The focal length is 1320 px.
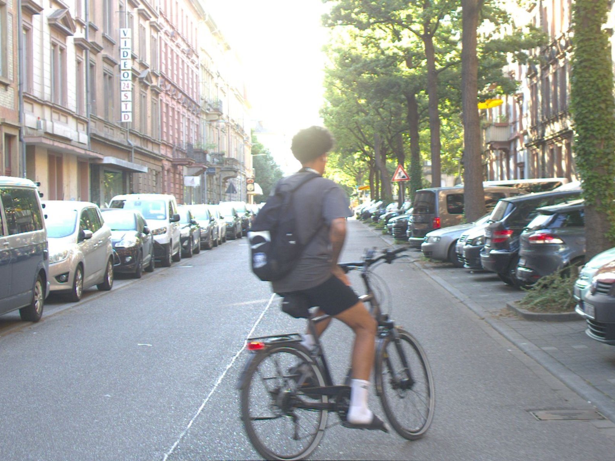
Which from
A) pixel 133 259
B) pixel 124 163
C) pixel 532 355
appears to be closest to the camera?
pixel 532 355

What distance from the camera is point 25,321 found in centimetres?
1747

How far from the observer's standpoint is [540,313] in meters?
16.3

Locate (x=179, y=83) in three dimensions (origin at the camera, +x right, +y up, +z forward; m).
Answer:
(-7.35, 8.43, 75.71)

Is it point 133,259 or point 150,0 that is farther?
point 150,0

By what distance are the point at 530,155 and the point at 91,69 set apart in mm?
31068

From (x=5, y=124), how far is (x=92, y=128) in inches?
485

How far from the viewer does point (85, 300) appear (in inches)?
823

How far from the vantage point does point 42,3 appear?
134 feet

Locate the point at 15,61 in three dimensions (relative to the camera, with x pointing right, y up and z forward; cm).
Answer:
(-854, 491, 3844)

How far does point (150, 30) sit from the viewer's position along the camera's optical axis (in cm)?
6495

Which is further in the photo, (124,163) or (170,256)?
(124,163)

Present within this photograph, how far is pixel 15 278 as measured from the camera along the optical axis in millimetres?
15882

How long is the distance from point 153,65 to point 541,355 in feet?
180

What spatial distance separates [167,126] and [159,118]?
3.73 m

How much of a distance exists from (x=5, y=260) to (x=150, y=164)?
4290 centimetres

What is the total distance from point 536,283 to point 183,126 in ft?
195

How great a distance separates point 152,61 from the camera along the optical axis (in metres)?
65.3

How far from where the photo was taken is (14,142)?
124 feet

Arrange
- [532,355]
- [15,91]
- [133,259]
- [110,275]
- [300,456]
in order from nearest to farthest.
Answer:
1. [300,456]
2. [532,355]
3. [110,275]
4. [133,259]
5. [15,91]

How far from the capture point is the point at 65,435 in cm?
894

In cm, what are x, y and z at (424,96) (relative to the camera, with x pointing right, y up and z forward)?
(506, 573, 5669)

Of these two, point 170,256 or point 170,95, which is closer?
point 170,256
